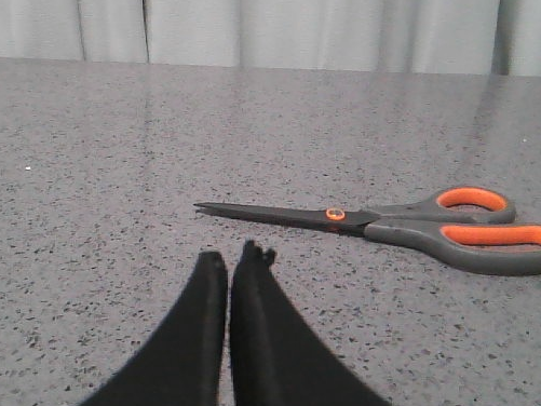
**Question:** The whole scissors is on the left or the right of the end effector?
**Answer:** right

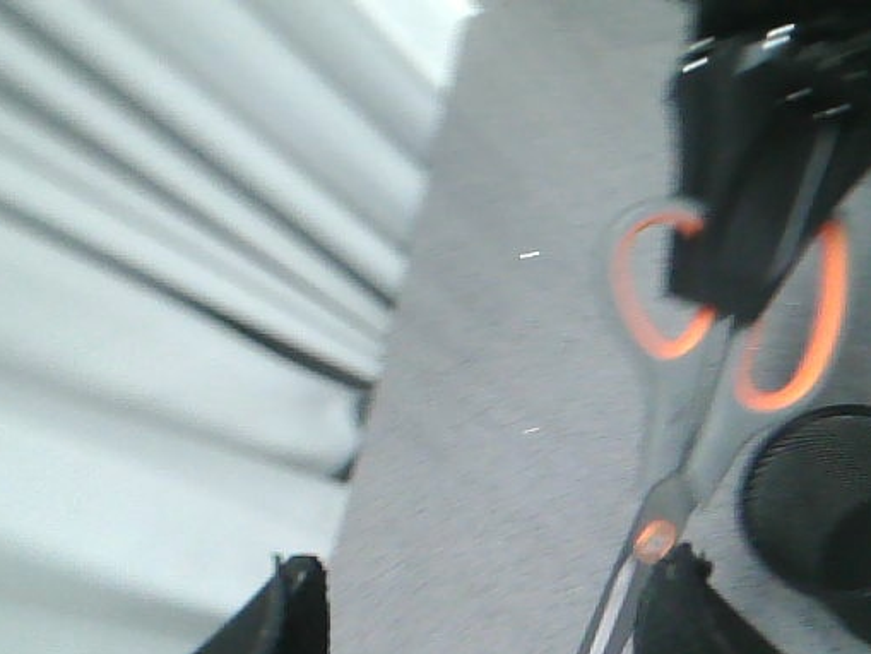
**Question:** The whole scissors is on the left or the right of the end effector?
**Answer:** right

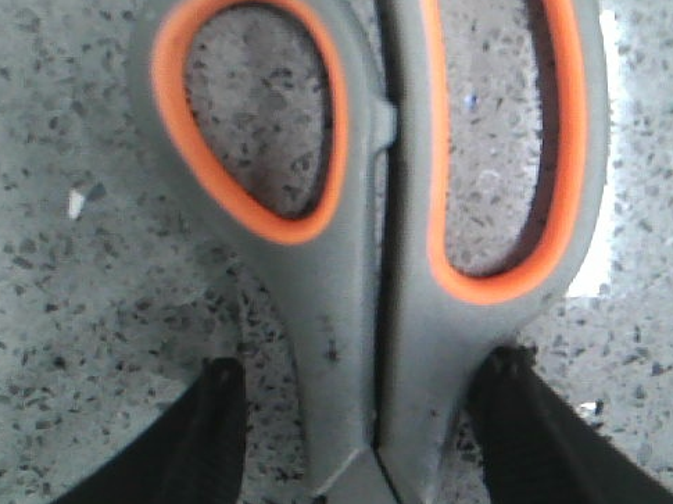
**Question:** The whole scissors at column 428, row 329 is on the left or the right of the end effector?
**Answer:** right

